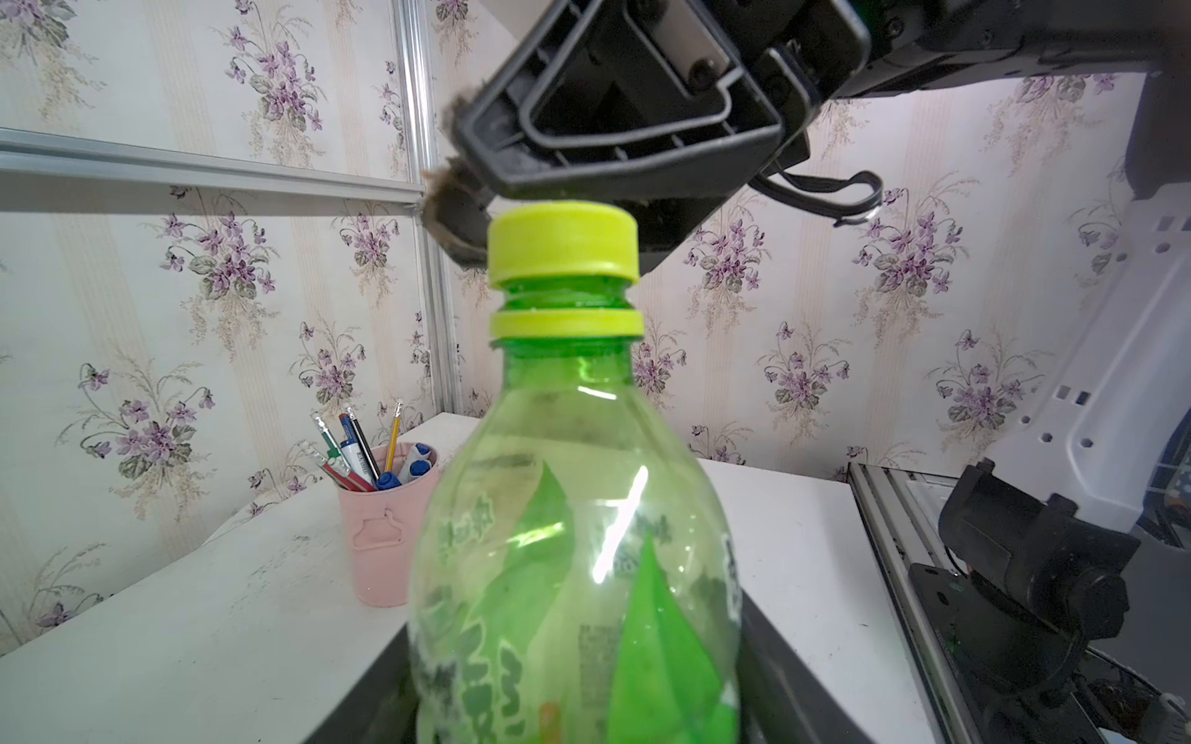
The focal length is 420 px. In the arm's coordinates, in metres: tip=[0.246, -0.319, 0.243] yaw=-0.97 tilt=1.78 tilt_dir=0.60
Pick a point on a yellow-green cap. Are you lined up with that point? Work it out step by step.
Yellow-green cap: pixel (562, 241)
Where the gripper would land if lowered straight down: (588, 603)
Error right in the image ≈ -0.004 m
Error up in the image ≈ -0.004 m
Image right, in the arm's axes = (cos(yaw), sin(yaw)) = (cos(-0.97), sin(-0.97)) = (0.565, -0.825)
Image up, in the arm's axes = (-sin(yaw), cos(yaw)) = (0.825, 0.565)
Move = error right × image right + error up × image up = -0.004 × (0.565, -0.825) + (-0.004) × (0.825, 0.565) = (-0.006, 0.001) m
Target = tip + move = (0.246, -0.319) + (-0.006, 0.001) = (0.240, -0.318) m
Length of the move = √((-0.006)² + 0.001²) = 0.006 m
Lined up (within 0.02 m)? 0.006 < 0.02, so yes
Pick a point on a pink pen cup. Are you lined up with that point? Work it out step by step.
Pink pen cup: pixel (379, 533)
Where the gripper would land if lowered straight down: (588, 603)
Error right in the image ≈ -0.186 m
Error up in the image ≈ 0.242 m
Image right, in the arm's axes = (cos(yaw), sin(yaw)) = (cos(-0.97), sin(-0.97)) = (0.565, -0.825)
Image up, in the arm's axes = (-sin(yaw), cos(yaw)) = (0.825, 0.565)
Move = error right × image right + error up × image up = -0.186 × (0.565, -0.825) + 0.242 × (0.825, 0.565) = (0.095, 0.290) m
Target = tip + move = (0.246, -0.319) + (0.095, 0.290) = (0.341, -0.029) m
Length of the move = √(0.095² + 0.290²) = 0.305 m
Lined up (within 0.02 m)? 0.305 ≥ 0.02, so no
